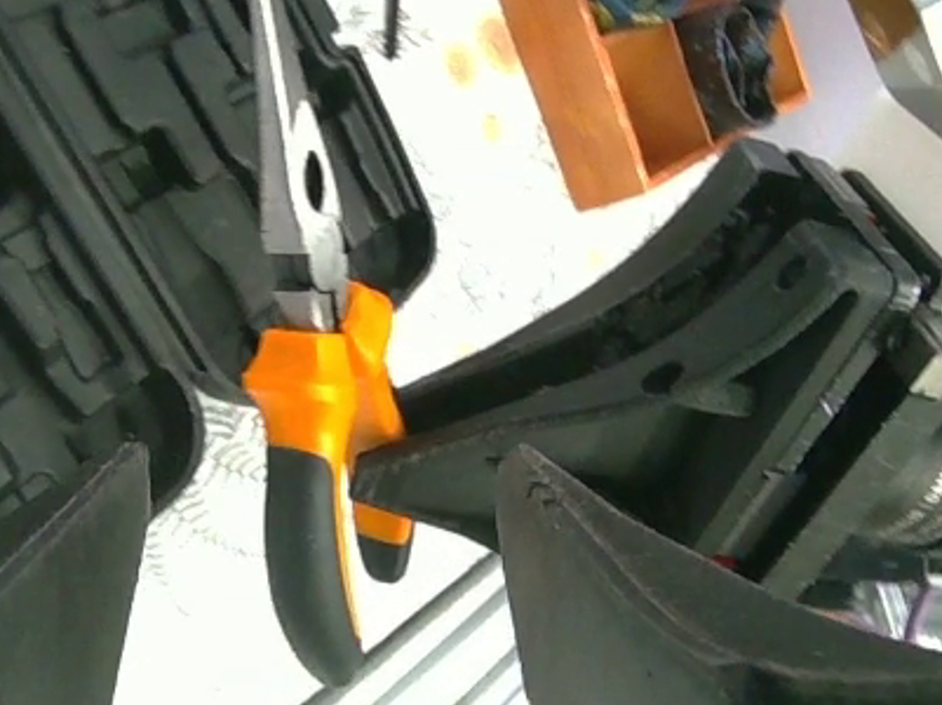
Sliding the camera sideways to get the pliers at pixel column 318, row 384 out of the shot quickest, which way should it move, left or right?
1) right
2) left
1
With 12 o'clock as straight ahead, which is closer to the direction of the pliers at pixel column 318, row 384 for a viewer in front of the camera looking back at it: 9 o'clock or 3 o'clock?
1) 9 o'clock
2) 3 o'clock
2
